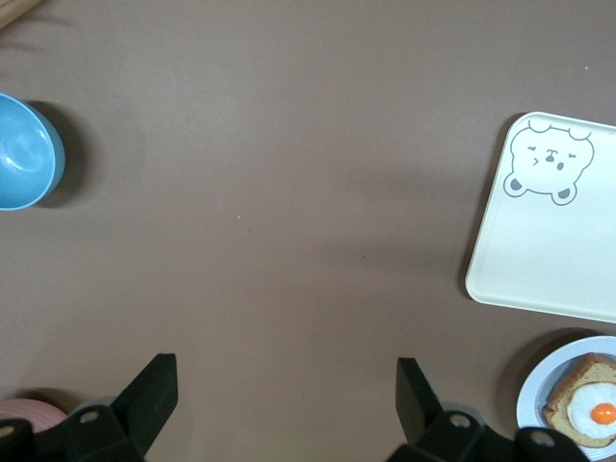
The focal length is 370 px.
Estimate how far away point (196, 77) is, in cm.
46.3
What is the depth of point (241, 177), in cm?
49.3
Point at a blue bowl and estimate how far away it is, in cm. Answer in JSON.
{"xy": [31, 144], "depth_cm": 46.6}
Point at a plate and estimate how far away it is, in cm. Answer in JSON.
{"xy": [556, 365], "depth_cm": 53.9}
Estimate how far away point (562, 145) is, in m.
0.490
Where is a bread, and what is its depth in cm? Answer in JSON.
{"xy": [593, 368], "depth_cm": 52.7}
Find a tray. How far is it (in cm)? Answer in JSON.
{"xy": [544, 254], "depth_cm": 52.6}
